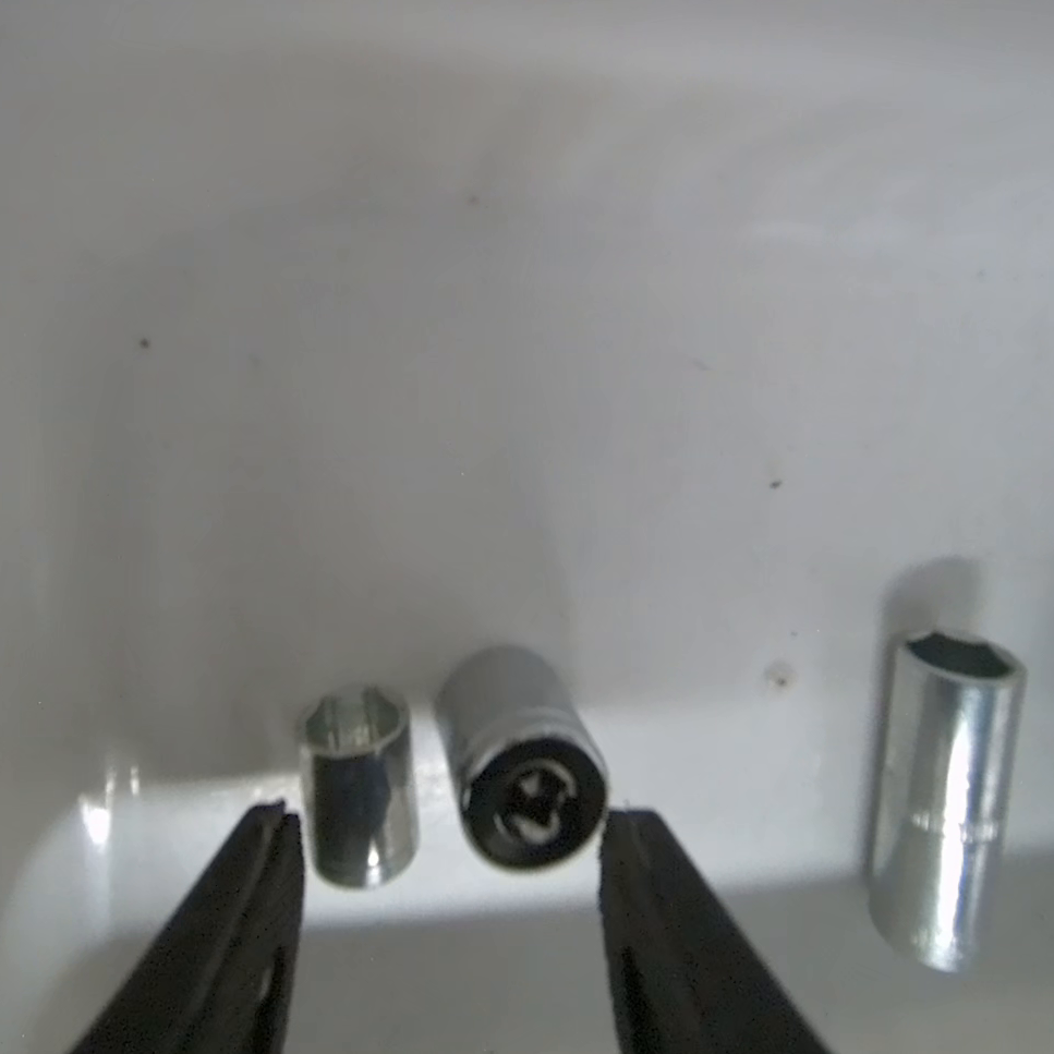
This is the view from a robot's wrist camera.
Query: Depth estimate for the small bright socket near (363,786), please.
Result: Around 9.4 cm.
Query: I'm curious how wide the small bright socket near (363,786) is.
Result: Looks like 1.5 cm.
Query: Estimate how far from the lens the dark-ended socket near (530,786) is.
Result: Estimated at 9.2 cm.
